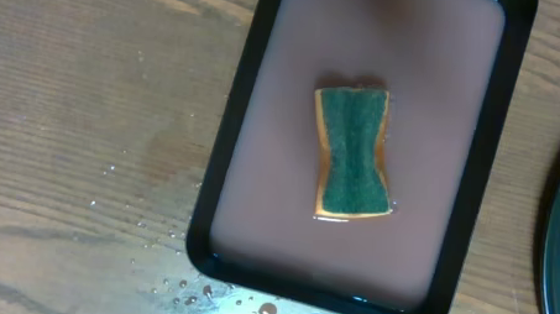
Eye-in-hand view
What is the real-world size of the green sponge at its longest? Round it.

9 centimetres

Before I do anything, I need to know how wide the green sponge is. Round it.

4 centimetres

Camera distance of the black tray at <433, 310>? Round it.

31 centimetres

